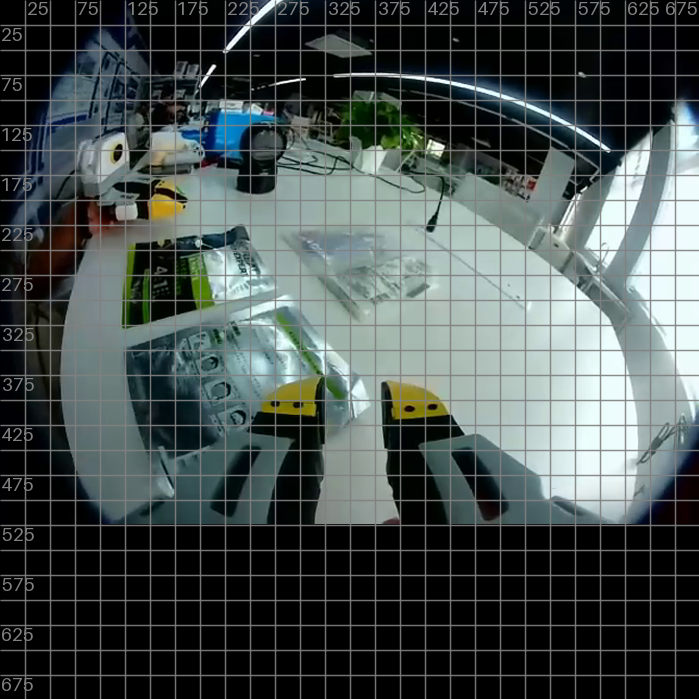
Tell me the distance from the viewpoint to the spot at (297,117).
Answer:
1160 millimetres
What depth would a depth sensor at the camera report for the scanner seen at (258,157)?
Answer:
352 millimetres
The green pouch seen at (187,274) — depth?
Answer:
172 millimetres
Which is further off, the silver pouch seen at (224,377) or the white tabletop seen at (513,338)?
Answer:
the white tabletop
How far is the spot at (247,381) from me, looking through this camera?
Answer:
122 millimetres
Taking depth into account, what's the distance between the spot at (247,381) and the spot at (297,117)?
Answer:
1481 millimetres
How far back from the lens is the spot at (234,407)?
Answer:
105 millimetres
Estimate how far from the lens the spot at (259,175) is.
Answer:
367 millimetres
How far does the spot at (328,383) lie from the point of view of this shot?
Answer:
140 millimetres
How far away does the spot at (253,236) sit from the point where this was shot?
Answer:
266 millimetres
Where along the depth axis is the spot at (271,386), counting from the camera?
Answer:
125 millimetres
